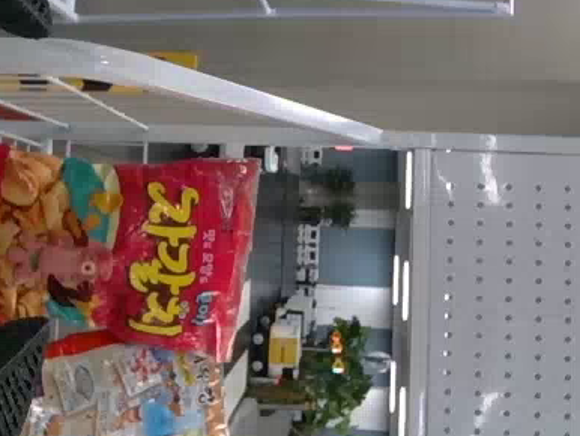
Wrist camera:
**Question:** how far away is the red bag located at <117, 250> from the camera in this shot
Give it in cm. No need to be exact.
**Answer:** roughly 45 centimetres

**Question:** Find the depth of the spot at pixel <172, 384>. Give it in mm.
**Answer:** roughly 502 millimetres

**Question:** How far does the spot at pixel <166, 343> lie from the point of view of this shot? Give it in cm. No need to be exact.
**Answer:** roughly 48 centimetres

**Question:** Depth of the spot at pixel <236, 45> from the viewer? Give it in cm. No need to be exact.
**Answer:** roughly 156 centimetres

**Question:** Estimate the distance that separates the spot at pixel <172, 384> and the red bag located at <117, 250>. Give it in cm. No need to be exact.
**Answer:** roughly 13 centimetres

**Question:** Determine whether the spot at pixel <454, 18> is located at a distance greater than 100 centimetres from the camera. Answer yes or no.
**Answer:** yes

